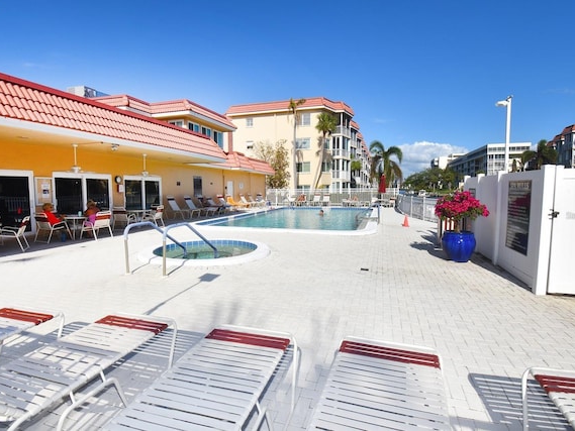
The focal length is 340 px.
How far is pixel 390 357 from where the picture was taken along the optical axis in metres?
2.55

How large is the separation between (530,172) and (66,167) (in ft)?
42.8

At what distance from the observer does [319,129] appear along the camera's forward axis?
35477mm

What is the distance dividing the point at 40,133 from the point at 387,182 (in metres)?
31.6

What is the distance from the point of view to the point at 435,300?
16.7 feet

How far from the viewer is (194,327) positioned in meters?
4.01

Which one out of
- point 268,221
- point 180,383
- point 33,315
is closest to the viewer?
point 180,383

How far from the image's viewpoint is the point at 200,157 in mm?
15026

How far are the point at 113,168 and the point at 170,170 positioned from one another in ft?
13.2

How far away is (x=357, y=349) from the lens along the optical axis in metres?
2.69

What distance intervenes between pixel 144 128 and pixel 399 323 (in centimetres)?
1084

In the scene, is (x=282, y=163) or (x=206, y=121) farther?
(x=282, y=163)

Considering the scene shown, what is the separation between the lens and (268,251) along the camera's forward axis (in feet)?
27.9

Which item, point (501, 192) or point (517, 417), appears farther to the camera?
point (501, 192)

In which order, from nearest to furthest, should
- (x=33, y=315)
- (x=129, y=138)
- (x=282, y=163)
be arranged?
(x=33, y=315), (x=129, y=138), (x=282, y=163)

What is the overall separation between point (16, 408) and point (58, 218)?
9350mm

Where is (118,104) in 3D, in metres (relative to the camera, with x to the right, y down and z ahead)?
(-9.26, -6.10, 18.39)

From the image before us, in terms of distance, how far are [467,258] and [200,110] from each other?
57.3ft

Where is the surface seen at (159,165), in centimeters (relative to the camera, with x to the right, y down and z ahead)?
(-629, -248, 1647)

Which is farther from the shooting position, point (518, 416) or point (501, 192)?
point (501, 192)

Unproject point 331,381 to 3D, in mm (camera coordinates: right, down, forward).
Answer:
(287, 1076, 2210)

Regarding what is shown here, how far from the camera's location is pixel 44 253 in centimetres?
829

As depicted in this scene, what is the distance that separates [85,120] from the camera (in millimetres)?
9217
